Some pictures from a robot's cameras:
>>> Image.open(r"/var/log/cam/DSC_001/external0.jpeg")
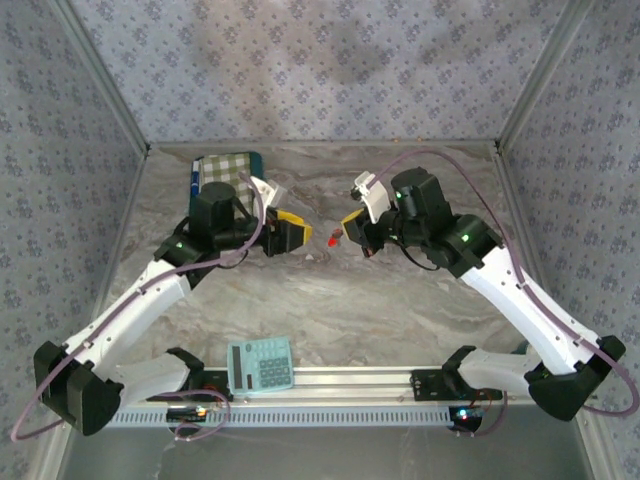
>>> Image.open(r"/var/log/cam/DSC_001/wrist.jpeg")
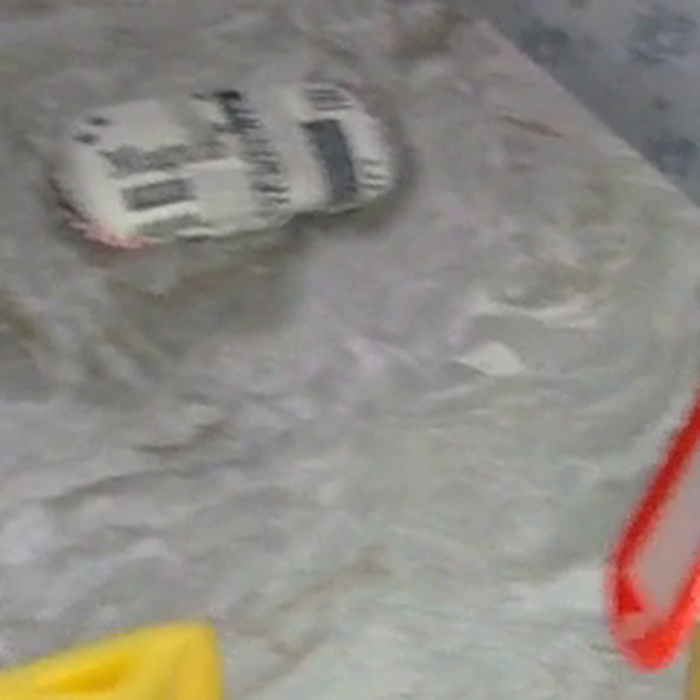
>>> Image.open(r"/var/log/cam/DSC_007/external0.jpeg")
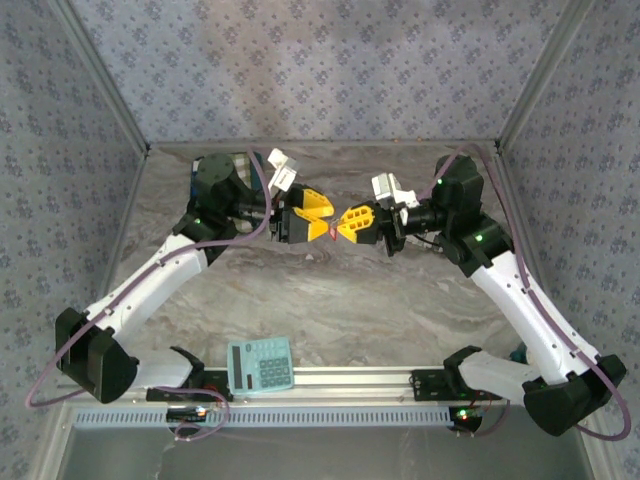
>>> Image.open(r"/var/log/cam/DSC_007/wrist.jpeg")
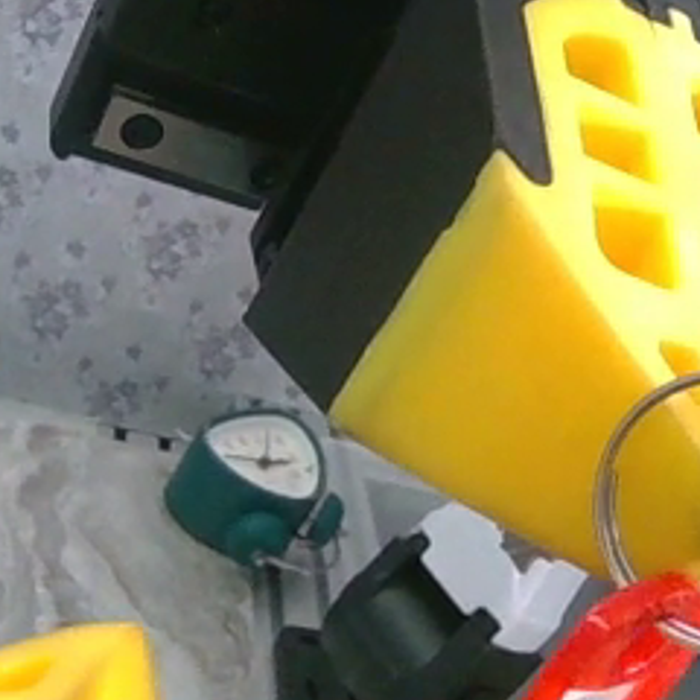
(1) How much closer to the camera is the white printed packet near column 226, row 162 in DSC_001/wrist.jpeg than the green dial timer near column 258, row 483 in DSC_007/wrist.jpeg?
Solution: 7 in
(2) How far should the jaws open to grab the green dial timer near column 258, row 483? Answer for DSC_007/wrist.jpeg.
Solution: 4 in
